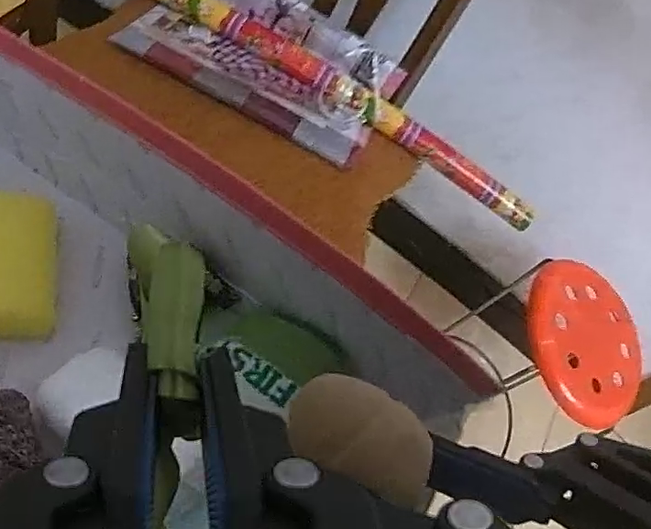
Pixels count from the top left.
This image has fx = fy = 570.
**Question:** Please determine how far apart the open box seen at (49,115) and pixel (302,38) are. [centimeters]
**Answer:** Around 61.4 centimeters, point to point.

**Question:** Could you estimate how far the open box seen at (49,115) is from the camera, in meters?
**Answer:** The open box seen at (49,115) sits about 0.224 meters away.

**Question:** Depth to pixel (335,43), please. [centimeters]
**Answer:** The camera is 76.0 centimeters from pixel (335,43).

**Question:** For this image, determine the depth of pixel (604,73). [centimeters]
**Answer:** Its depth is about 81.4 centimeters.

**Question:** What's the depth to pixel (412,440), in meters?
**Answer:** Depth: 0.167 meters.

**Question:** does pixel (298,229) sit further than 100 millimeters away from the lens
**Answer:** yes

